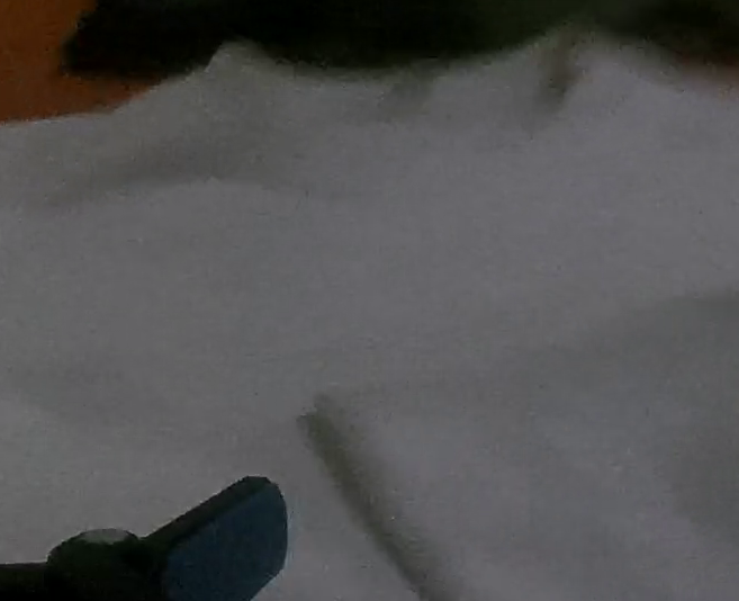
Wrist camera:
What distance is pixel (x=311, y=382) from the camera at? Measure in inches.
9.1 inches.
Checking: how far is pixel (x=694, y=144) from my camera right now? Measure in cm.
33.6 centimeters, roughly.
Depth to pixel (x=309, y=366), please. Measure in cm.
About 23.5 centimeters.
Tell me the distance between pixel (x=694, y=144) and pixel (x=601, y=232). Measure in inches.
The distance is about 3.5 inches.
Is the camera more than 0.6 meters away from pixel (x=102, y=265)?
no
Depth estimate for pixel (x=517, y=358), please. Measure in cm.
Maybe 23.4 centimeters.
